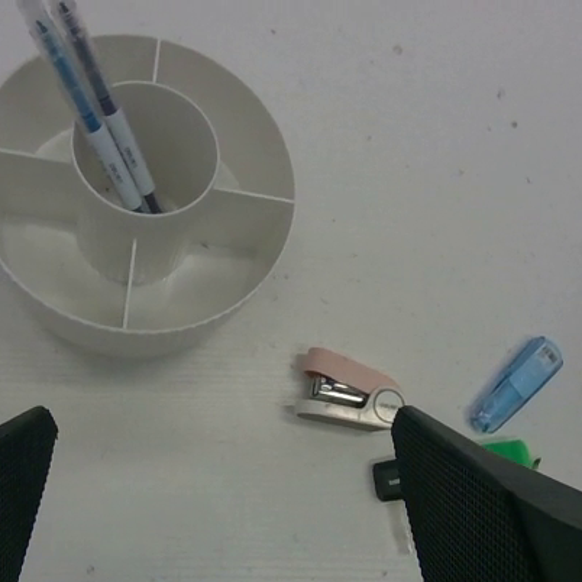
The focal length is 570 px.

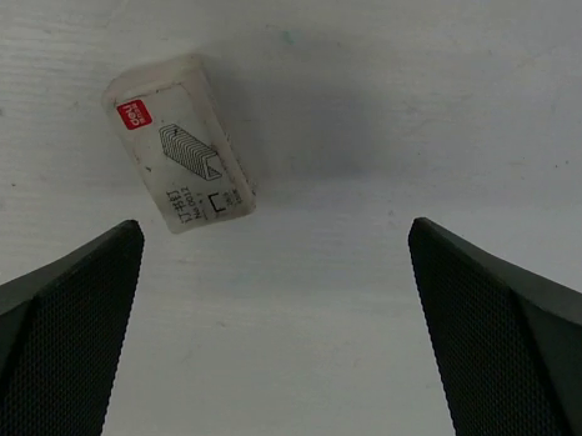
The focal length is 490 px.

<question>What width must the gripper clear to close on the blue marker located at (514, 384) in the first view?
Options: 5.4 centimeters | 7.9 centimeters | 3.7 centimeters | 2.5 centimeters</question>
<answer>2.5 centimeters</answer>
